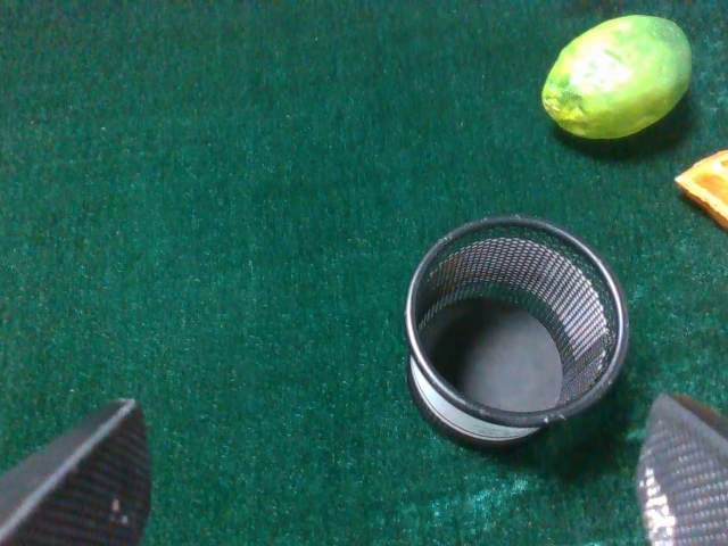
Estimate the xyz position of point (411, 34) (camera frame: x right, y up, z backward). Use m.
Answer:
(0.031, 0.150, -0.446)

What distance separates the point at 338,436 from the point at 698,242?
223 millimetres

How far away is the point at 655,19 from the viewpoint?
1.242 feet

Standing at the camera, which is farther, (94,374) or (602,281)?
(94,374)

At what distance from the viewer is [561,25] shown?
44.5 centimetres

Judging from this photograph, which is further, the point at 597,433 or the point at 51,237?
the point at 51,237

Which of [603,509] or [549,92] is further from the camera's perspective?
[549,92]

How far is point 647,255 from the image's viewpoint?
15.08 inches

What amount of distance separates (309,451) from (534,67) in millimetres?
268

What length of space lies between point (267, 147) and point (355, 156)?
2.11 inches

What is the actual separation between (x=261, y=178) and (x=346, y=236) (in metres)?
0.064

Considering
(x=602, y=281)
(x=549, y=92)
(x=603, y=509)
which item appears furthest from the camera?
(x=549, y=92)

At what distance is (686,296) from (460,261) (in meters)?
0.145

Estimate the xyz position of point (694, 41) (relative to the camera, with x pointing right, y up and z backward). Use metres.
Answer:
(0.207, 0.142, -0.437)

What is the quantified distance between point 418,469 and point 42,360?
207 millimetres

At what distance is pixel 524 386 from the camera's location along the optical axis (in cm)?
35.2

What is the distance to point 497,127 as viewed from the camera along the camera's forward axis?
0.418 metres

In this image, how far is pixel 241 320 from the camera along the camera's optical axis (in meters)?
0.376

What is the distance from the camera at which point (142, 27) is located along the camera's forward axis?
1.500 ft

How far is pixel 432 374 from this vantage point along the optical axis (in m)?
0.265

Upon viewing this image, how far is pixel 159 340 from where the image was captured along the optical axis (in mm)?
374

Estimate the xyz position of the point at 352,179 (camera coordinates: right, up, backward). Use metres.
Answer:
(-0.007, 0.053, -0.407)

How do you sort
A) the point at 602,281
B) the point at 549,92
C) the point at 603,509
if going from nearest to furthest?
the point at 602,281
the point at 603,509
the point at 549,92
